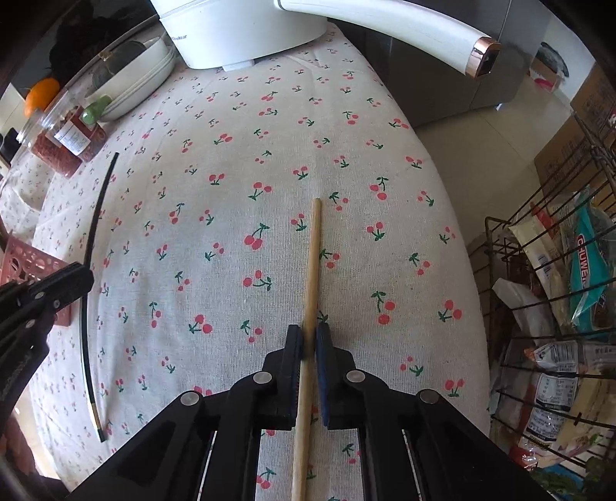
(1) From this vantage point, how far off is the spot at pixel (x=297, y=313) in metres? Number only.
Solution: 0.130
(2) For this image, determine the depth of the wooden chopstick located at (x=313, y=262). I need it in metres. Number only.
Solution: 0.135
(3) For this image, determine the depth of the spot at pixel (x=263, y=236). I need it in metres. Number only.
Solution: 0.145
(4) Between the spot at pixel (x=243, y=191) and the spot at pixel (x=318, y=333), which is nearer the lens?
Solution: spot at pixel (x=318, y=333)
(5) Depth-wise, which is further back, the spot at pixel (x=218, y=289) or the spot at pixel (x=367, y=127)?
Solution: spot at pixel (x=367, y=127)
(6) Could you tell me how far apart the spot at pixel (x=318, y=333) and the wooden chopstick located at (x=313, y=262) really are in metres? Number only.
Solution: 0.041
